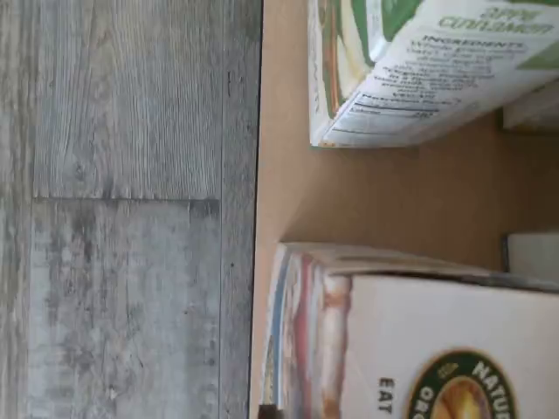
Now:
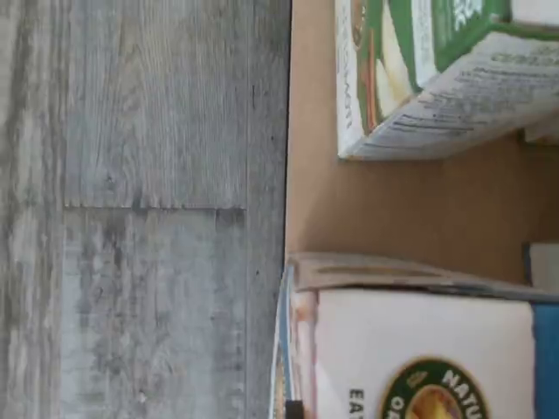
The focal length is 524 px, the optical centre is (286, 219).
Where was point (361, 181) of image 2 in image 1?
[334, 169]
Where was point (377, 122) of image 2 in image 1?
[339, 104]
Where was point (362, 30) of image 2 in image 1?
[325, 7]
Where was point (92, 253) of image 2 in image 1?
[61, 245]
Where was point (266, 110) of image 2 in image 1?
[242, 98]
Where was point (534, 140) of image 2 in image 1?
[512, 128]
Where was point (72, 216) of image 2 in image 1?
[41, 207]
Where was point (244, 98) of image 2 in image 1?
[219, 85]
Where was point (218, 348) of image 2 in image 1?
[192, 343]
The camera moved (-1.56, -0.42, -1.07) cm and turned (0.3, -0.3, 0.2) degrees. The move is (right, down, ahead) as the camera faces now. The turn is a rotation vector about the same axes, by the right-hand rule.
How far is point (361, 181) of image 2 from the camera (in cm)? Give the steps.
Same point in image 1: (334, 169)
Lens distortion: small
Without the rotation = (334, 169) rotated by (-0.3, 0.3, -0.2) degrees = (337, 172)
Parallax in x = 337 - 361 = -24 px
Pixels from centre = 337 - 286 = 51 px
Depth = (focal length * move right - pixels from centre * move ahead) / parallax = (524 * (-1.56) - 51 * (-1.07)) / (-24) = (-817.44 - (-54.57)) / (-24) = -762.87 / (-24) = 31.8 cm
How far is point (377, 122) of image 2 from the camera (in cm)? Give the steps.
Same point in image 1: (339, 104)
Lens distortion: small
Without the rotation = (339, 104) rotated by (-0.3, 0.3, -0.2) degrees = (341, 107)
Parallax in x = 341 - 377 = -36 px
Pixels from centre = 341 - 286 = 55 px
Depth = (focal length * move right - pixels from centre * move ahead) / parallax = (524 * (-1.56) - 55 * (-1.07)) / (-36) = (-817.44 - (-58.85)) / (-36) = -758.59 / (-36) = 21.1 cm
